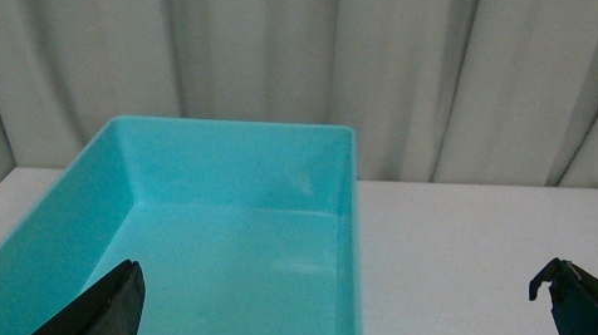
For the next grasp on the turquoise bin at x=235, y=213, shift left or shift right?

left

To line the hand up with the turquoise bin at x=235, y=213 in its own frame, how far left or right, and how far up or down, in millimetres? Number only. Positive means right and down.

[-68, 245]

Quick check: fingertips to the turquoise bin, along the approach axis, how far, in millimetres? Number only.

351

